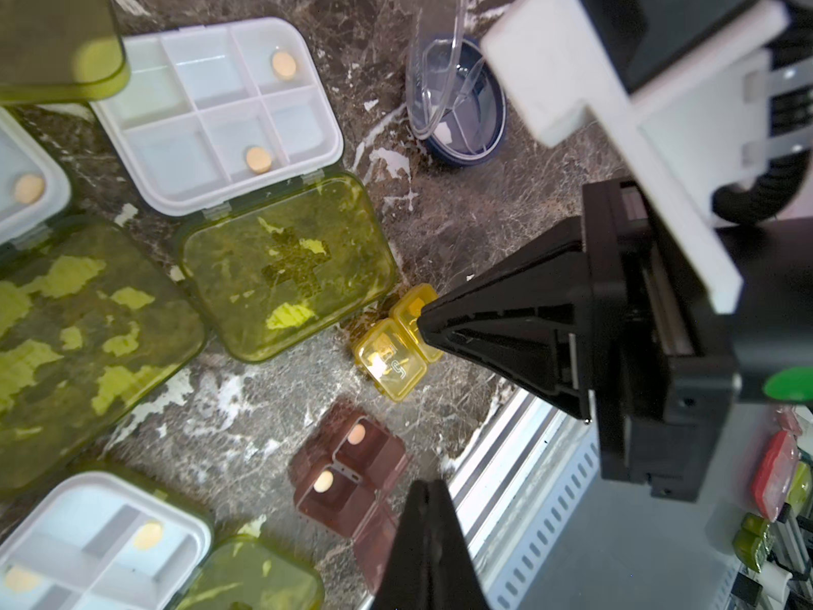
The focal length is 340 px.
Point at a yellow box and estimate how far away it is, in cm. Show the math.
Location: (386, 353)
Endpoints: (368, 332), (414, 385)
Size in the image = sqrt((414 - 368)^2 + (385 - 332)^2) = 70 px
True size: about 4.1 cm
Depth = focal length * true size / size in the image = 340 * 4.1 / 70 = 19.9 cm
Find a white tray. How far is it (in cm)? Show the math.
Location: (202, 103)
Endpoints: (113, 142), (316, 70)
Size in the image = sqrt((316 - 113)^2 + (142 - 70)^2) = 215 px
True size: about 9.3 cm
Depth = focal length * true size / size in the image = 340 * 9.3 / 215 = 14.7 cm
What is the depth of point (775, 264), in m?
0.099
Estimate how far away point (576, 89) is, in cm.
7.6
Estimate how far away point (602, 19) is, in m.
0.070
